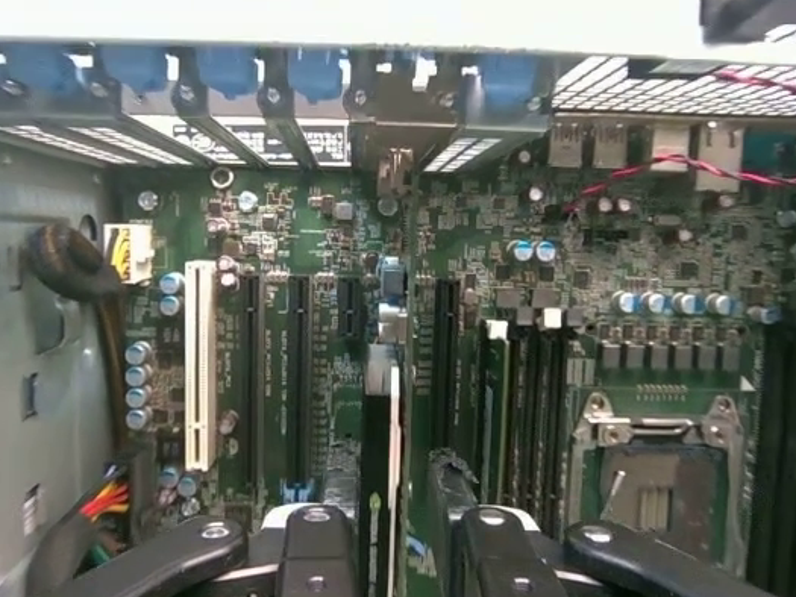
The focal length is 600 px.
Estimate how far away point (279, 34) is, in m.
0.099
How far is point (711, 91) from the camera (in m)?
0.182
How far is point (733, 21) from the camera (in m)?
0.100
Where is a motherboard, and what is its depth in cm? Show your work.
Position in the image: (548, 318)
Edges: (128, 415), (764, 344)
Span in the image = √((764 − 128)² + (415 − 344)²) = 640 px
True span ≈ 27.4 cm
Distance from the camera = focal length × true span ÷ span in the image = 600 × 27.4 ÷ 640 = 25.7 cm
